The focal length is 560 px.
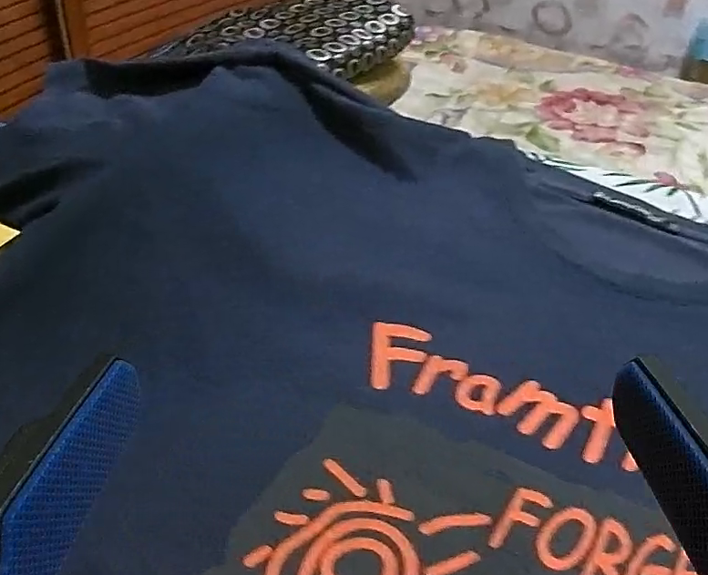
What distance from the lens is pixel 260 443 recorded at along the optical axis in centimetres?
22.6

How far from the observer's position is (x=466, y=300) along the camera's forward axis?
27.9cm

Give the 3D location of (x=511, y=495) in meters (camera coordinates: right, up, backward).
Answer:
(0.059, -0.081, -0.202)

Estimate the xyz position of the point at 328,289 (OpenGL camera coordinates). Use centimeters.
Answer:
(-1.3, -0.1, -28.8)

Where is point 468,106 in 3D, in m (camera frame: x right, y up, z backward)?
(0.216, 0.338, -1.013)

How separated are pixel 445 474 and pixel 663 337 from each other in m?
0.128

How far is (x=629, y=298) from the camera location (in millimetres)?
268

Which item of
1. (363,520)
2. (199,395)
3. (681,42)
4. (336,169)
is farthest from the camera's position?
(681,42)

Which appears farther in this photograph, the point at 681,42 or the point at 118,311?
the point at 681,42

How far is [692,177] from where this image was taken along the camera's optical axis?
802 millimetres

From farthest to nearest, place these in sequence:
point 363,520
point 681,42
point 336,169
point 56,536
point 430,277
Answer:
point 681,42 > point 336,169 > point 430,277 > point 363,520 > point 56,536

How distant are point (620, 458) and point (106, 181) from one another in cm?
29.4

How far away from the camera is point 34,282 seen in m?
0.278

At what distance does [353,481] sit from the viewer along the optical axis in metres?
0.213

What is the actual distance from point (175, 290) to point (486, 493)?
18.1cm

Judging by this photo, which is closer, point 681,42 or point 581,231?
point 581,231

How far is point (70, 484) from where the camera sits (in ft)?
0.283

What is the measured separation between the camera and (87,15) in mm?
768

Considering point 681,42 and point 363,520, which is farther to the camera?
point 681,42

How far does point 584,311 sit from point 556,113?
84.9 centimetres

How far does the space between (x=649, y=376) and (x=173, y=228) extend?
0.267 meters

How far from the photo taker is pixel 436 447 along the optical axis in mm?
221

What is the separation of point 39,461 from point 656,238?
1.049 ft
